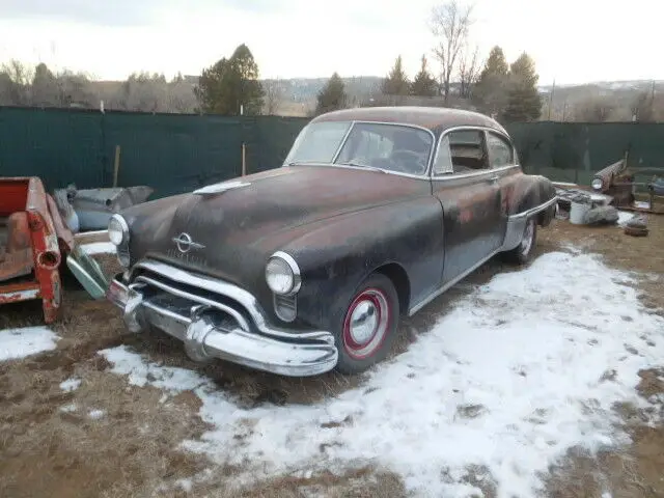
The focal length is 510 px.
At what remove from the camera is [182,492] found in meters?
2.27

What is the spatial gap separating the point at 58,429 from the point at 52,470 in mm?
329

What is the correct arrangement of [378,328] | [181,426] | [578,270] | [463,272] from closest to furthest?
[181,426], [378,328], [463,272], [578,270]

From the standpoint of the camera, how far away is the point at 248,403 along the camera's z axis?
2.96 meters

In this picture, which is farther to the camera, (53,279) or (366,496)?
(53,279)

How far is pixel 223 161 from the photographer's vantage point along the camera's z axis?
1016 cm

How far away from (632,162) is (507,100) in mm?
25486

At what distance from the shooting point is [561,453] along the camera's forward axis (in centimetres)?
257

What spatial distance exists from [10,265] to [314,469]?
3.00 m

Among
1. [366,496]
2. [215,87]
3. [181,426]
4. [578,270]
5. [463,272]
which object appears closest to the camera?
[366,496]

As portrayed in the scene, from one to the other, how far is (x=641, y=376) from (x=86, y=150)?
8.57 m

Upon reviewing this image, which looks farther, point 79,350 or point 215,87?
point 215,87

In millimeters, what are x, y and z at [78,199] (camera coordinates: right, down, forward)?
(-3923, -762, 7840)

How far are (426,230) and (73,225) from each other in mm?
5530

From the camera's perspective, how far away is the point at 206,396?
118 inches

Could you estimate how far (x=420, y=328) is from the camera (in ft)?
13.1

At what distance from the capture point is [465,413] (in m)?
2.88

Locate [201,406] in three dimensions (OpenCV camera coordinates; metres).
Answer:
(-0.75, 0.90, 2.92)

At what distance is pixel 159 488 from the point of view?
229 cm

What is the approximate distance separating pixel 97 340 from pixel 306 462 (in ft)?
6.65

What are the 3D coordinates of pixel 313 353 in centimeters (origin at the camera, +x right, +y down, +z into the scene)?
(-10, 55, 270)

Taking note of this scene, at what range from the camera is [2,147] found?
8062 mm

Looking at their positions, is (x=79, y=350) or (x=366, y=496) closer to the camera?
(x=366, y=496)
